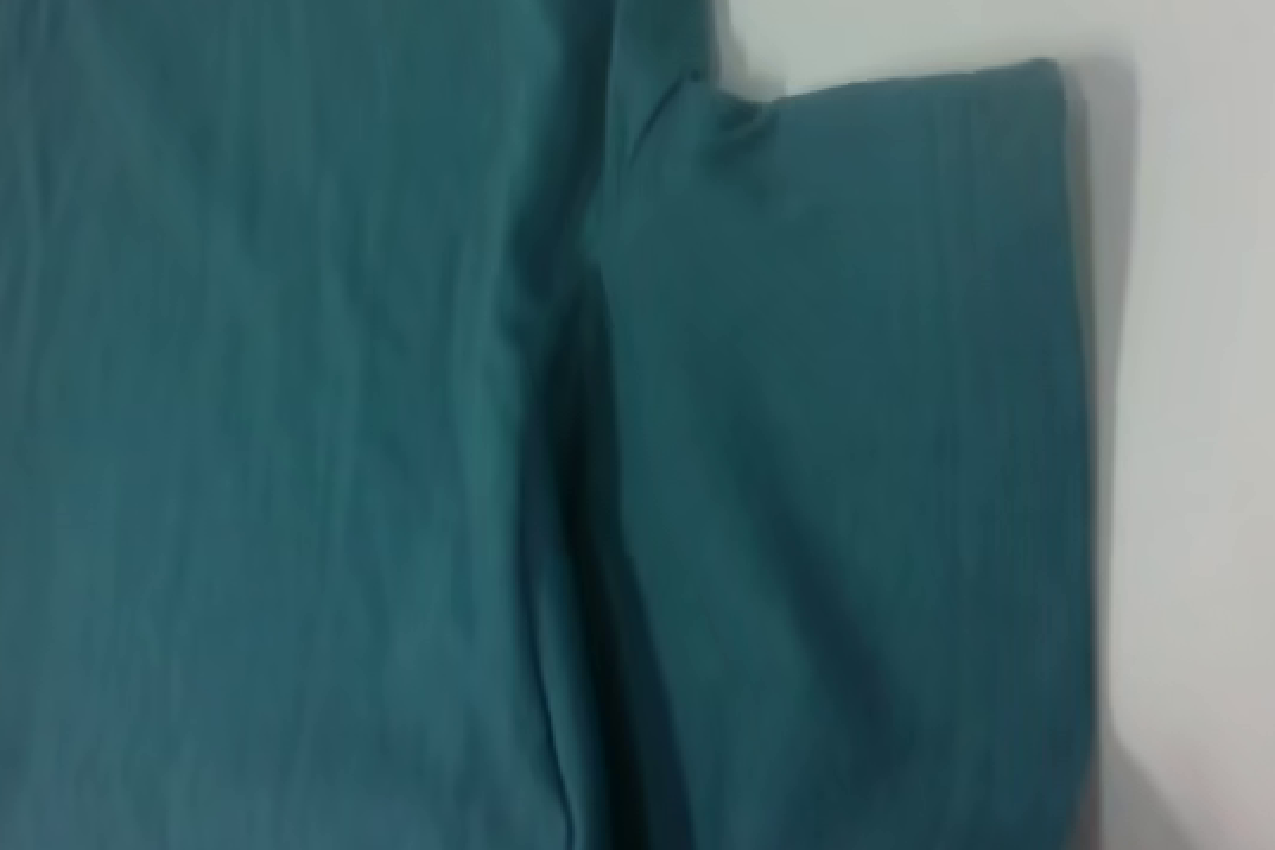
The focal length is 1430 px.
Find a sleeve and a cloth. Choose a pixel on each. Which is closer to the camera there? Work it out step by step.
Sleeve: at (839, 447), depth ≈ 24.7 cm
Cloth: at (395, 461), depth ≈ 31.0 cm
Compare the depths: 24.7 < 31.0
Closer: sleeve
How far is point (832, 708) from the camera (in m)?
0.235
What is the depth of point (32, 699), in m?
0.371
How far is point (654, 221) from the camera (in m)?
0.283
